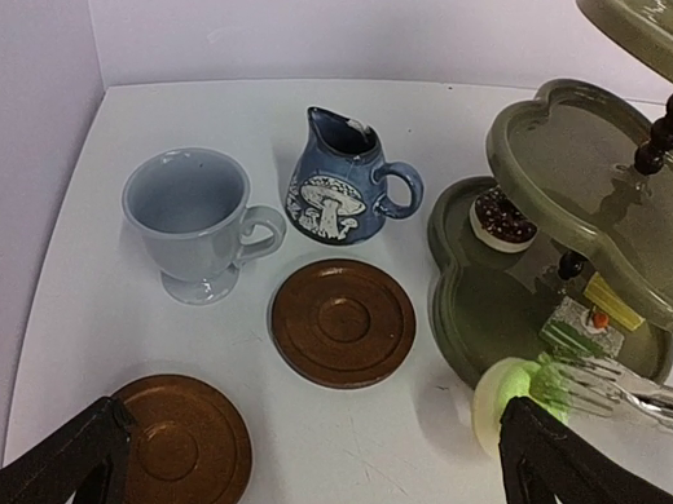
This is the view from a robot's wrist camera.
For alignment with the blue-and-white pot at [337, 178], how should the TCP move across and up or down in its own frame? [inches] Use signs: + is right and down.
(0.6, 1.8)
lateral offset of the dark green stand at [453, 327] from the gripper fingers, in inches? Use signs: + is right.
4.1
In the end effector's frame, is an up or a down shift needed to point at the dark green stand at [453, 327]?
down
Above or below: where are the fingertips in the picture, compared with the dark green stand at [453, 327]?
below
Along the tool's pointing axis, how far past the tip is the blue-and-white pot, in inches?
10.4
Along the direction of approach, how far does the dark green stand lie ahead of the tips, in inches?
7.4
